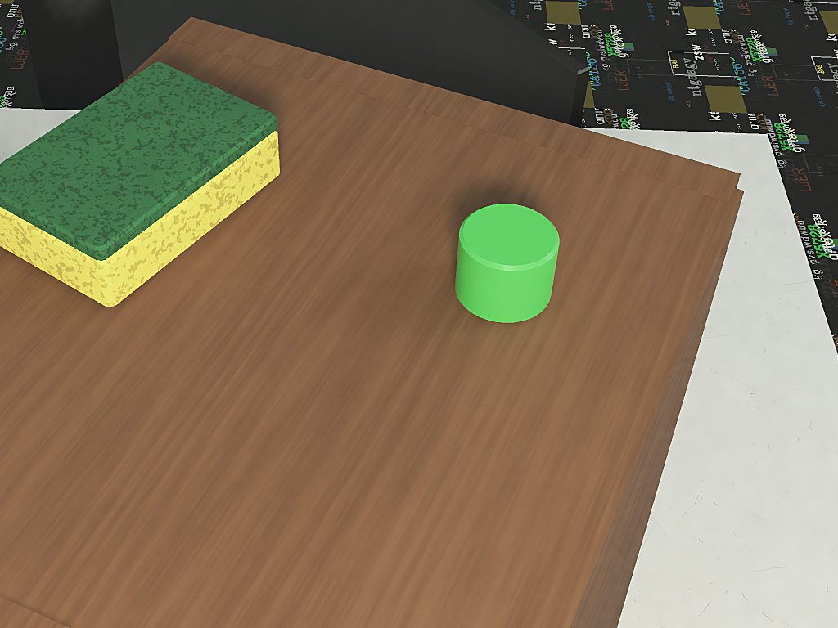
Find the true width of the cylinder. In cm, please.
3.1 cm

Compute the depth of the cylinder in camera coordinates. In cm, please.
37.8 cm

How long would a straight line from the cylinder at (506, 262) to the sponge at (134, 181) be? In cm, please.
12.3 cm

